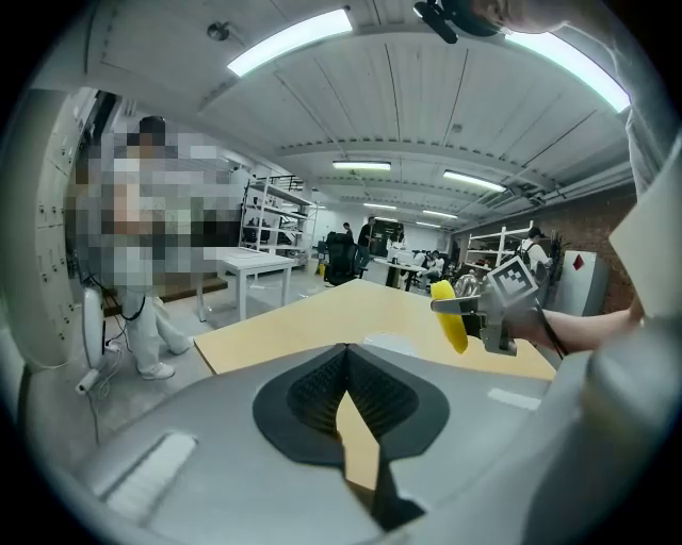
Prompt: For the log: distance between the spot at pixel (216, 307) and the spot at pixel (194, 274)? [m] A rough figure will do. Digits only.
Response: 1.0

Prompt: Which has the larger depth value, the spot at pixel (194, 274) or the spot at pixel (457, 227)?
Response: spot at pixel (457, 227)

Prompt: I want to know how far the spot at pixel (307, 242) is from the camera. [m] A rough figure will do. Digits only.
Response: 4.4

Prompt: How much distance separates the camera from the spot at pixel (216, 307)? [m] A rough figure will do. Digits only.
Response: 1.6

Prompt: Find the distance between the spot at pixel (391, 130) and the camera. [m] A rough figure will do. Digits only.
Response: 2.0

